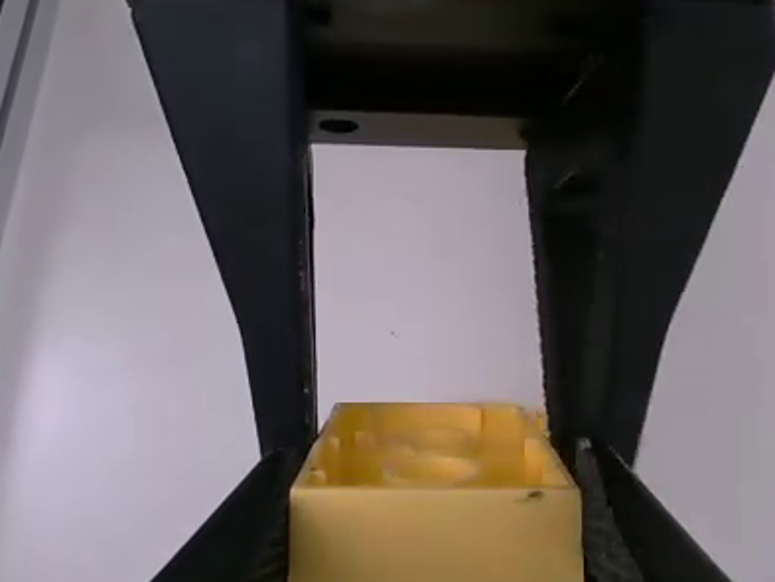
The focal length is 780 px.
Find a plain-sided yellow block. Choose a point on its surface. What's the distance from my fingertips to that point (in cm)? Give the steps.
Where the fingertips would meet: at (434, 489), depth ≈ 9.5 cm
Plain-sided yellow block: at (436, 553), depth ≈ 8.0 cm
Ahead = object depth - fingertip depth = 8.0 - 9.5 = -1.5 cm
Right of the fingertips ≈ 0.0 cm
Down from the fingertips ≈ 0.1 cm
Total distance = √(ahead² + right² + down²) = √((-1.5)² + 0.0² + 0.1²) = 1.5 cm
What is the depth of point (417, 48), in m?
0.124
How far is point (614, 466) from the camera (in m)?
0.084
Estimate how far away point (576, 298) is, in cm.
13.0
